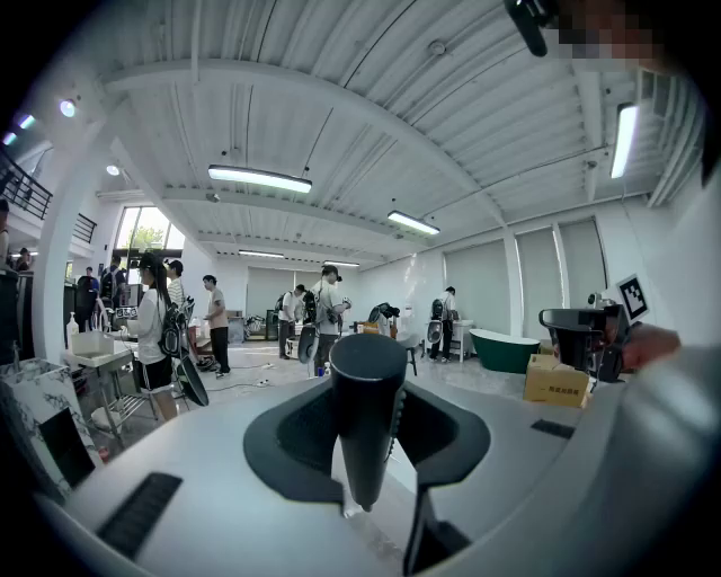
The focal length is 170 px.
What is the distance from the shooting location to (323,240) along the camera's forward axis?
4.31m

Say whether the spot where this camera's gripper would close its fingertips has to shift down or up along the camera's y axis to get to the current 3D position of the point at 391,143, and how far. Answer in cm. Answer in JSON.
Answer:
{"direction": "up", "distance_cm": 161.8}

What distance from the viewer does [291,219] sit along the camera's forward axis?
3.08m

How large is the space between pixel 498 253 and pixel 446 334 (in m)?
2.05

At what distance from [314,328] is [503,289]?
3574 millimetres

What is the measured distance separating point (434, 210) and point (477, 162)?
109.2cm

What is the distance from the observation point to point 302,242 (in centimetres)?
440.0

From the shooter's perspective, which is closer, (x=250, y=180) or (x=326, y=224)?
(x=250, y=180)

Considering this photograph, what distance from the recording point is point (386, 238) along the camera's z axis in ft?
13.65

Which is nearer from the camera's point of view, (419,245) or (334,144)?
(334,144)

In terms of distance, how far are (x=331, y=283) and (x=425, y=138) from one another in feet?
6.44

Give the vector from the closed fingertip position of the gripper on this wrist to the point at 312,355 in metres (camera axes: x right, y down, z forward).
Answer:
(-0.576, 0.673, 1.660)

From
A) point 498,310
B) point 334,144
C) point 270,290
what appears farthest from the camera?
point 270,290

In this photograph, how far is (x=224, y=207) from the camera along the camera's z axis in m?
2.38

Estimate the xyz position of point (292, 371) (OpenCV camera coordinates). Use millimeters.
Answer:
(-1292, 1470, 2766)

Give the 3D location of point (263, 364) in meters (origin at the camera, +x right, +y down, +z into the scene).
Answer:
(-2.017, 1.494, 2.952)

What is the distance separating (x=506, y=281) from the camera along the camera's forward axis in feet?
9.39

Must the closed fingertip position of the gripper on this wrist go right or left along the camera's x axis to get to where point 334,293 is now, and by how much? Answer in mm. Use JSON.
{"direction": "left", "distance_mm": 359}

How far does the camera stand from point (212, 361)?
97.89 inches

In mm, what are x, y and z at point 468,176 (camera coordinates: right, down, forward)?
(1348, -1477, 1766)

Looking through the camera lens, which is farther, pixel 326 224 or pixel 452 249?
pixel 452 249

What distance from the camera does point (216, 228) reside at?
305.0 cm

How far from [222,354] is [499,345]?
456.1 cm

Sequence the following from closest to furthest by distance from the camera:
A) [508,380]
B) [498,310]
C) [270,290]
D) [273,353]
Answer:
[508,380]
[498,310]
[273,353]
[270,290]

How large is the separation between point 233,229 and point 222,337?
2.48 m

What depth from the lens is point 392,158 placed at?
168.6 centimetres

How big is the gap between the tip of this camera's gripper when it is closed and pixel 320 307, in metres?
1.87
